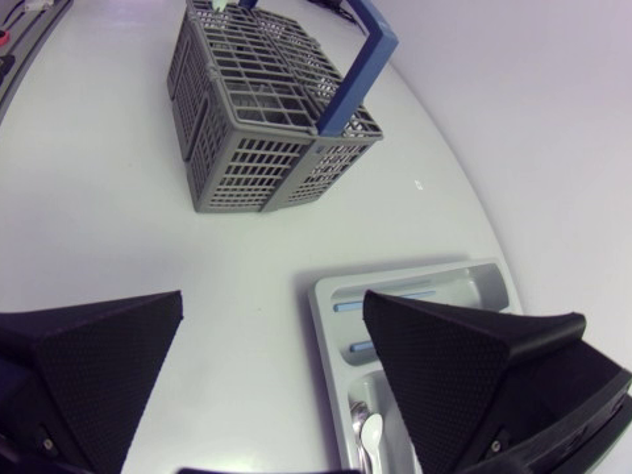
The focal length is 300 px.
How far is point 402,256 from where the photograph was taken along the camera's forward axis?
389 mm

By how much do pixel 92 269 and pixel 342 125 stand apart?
8.92 inches

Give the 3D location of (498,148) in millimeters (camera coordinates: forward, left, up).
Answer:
(605, -448, 204)

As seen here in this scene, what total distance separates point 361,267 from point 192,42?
0.295 metres

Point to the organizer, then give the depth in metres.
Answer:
[420, 285], 0.357 metres

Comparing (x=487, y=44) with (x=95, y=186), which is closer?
(x=95, y=186)

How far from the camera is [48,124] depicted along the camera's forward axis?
0.201m

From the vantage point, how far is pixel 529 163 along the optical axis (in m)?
0.544

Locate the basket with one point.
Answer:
(261, 119)

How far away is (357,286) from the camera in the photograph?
278mm

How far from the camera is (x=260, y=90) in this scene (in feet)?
0.670

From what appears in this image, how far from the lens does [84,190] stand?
0.205 m

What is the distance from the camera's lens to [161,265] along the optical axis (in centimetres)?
22.2

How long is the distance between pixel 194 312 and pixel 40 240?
0.147 meters

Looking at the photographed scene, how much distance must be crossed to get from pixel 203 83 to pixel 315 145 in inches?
4.14

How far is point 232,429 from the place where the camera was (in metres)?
0.192

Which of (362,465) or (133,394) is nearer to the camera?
(133,394)

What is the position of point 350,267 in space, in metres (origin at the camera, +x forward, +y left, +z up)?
(0.330, -0.039, -0.034)
